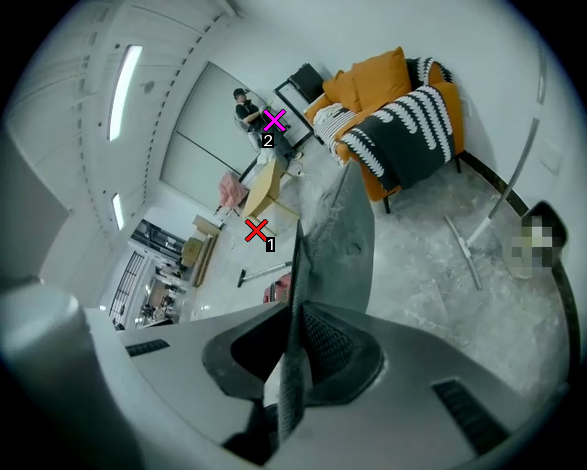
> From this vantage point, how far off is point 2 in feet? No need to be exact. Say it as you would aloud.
Eight feet
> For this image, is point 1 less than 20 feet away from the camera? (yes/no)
Yes
